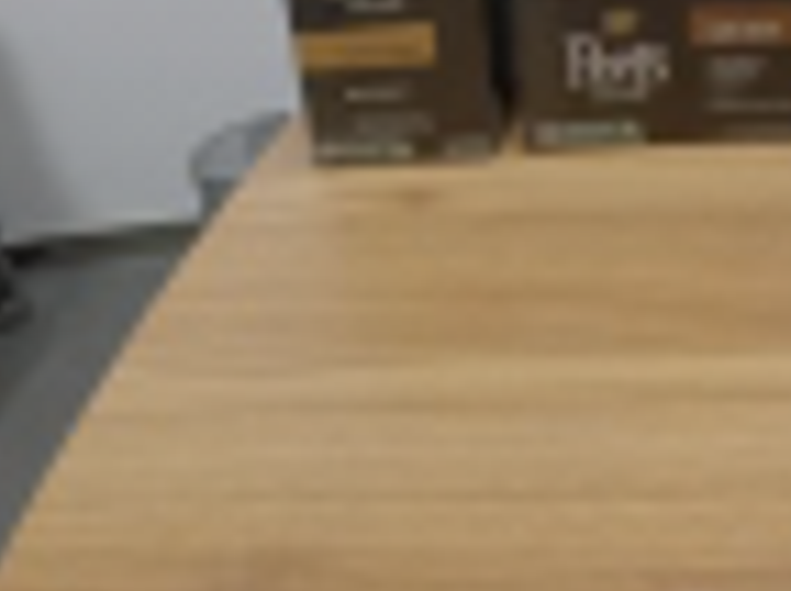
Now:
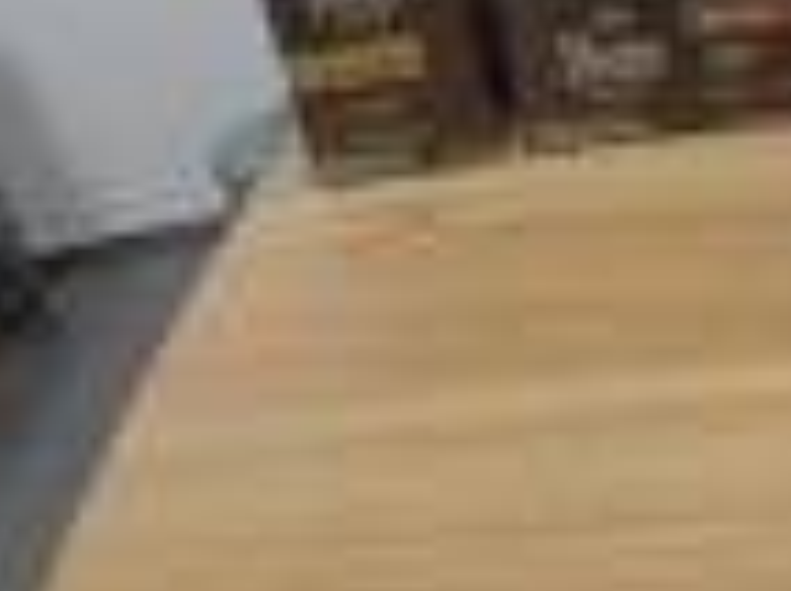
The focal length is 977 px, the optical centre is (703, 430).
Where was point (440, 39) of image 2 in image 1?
[451, 29]
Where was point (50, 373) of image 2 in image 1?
[12, 363]
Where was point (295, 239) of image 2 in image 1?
[289, 215]
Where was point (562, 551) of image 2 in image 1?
[551, 517]
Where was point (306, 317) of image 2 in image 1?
[298, 287]
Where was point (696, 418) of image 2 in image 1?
[688, 400]
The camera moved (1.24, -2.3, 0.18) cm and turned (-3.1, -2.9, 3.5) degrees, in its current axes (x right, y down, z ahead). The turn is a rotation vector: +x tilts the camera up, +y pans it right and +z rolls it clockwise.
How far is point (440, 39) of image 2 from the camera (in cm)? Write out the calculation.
In image 1: (451, 29)
Lens distortion: too large to triangulate
Depth by eye ~ 39.7 cm
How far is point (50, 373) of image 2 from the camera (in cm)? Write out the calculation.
In image 1: (12, 363)
Lens distortion: too large to triangulate
Depth by eye ~ 160.6 cm
